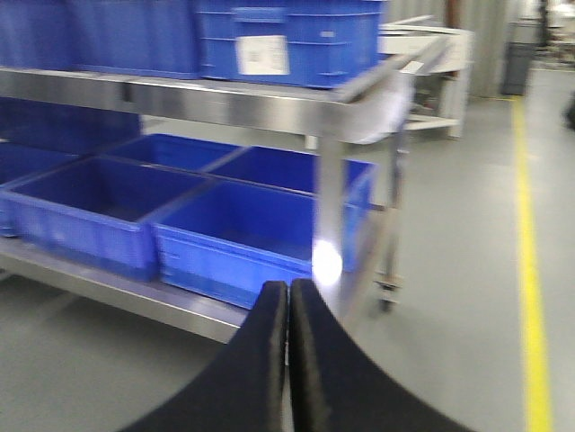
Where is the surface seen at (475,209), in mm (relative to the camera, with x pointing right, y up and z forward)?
(1014, -40, 2411)

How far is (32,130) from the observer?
1.494 meters

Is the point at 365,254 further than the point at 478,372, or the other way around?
the point at 478,372

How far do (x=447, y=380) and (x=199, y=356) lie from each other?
0.760m

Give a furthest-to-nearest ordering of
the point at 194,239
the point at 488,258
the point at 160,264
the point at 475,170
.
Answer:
the point at 475,170 > the point at 488,258 > the point at 160,264 > the point at 194,239

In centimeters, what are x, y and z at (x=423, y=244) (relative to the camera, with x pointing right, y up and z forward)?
(62.9, -19.7, 206.5)

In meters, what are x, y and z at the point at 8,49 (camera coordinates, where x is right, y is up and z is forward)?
(-0.603, 0.328, 0.964)

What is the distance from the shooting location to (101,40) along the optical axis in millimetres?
876

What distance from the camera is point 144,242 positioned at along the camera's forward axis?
1062 millimetres

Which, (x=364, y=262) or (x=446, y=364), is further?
(x=446, y=364)

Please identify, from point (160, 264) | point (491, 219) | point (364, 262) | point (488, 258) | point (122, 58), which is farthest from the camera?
point (491, 219)

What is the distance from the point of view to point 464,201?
2.508m

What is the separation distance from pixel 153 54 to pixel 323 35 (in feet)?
1.032

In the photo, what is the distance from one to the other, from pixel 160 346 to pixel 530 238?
68.17 inches

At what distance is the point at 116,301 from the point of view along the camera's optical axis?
3.578 ft

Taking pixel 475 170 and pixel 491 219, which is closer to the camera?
pixel 491 219

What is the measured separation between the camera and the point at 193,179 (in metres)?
1.329

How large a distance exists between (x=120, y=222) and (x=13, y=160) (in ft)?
2.381

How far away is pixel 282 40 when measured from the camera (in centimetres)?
83.1

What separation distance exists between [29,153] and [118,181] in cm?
32.5

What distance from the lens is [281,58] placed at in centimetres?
85.7

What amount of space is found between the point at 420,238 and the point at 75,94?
1.667 metres

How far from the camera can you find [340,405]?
6.8 cm
